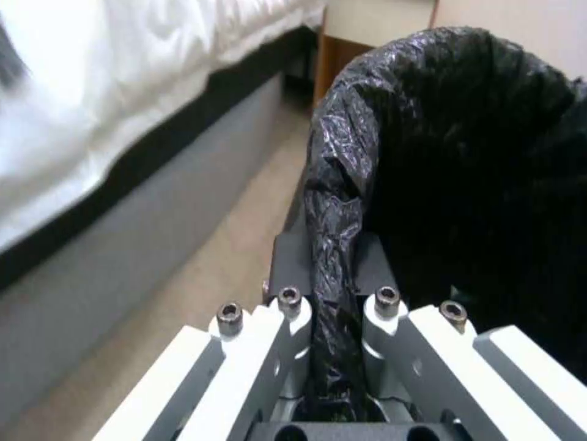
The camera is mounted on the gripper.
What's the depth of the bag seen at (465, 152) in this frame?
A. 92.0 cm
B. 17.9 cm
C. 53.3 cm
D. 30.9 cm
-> B
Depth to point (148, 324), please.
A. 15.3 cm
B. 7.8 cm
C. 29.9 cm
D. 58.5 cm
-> D
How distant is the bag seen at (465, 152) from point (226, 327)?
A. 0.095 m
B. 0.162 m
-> B
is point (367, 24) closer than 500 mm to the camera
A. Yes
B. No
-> B
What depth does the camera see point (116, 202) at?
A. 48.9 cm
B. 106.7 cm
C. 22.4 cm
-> A
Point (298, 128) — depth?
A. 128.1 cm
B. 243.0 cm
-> A
